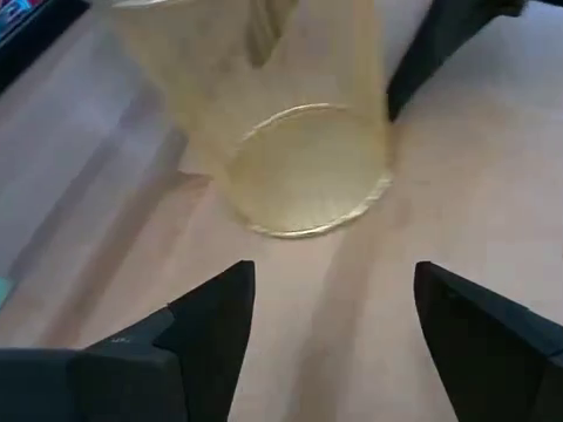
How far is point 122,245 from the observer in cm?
19.0

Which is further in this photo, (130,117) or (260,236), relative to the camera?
(130,117)

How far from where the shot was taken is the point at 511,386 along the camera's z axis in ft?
0.209

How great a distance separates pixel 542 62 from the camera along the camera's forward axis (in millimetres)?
181

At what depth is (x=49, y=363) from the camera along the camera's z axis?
3.6 cm

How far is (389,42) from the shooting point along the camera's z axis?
0.223 meters

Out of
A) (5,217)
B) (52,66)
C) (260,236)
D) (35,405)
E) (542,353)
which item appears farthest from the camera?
(52,66)

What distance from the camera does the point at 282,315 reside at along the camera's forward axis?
14.5 cm

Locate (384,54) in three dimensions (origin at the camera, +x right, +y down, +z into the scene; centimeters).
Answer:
(6.0, -9.1, 21.8)

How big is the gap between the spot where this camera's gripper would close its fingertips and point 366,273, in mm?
40

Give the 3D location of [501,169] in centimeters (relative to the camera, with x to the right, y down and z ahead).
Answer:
(9.2, -1.8, 15.4)

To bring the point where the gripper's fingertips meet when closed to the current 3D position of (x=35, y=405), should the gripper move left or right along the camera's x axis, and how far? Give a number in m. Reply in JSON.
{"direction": "left", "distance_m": 0.040}

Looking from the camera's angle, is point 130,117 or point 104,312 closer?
point 104,312

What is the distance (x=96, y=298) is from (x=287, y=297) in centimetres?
9.0

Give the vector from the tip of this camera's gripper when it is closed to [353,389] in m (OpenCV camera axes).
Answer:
(0.008, 0.039, 0.015)

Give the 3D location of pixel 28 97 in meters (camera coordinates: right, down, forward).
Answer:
(-0.199, -0.089, 0.310)

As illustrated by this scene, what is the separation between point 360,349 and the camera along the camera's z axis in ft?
0.426

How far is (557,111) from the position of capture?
162 millimetres

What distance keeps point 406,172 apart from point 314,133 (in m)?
0.054

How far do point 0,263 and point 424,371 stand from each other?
0.215m

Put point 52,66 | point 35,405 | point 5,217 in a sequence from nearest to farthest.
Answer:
point 35,405
point 5,217
point 52,66

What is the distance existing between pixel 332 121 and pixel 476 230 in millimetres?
92

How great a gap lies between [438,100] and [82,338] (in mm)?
198

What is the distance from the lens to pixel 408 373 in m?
0.121

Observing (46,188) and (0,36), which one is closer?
(46,188)

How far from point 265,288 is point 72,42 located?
1.056 ft

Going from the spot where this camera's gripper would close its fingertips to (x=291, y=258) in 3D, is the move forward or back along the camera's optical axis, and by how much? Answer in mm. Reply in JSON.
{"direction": "forward", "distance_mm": 50}
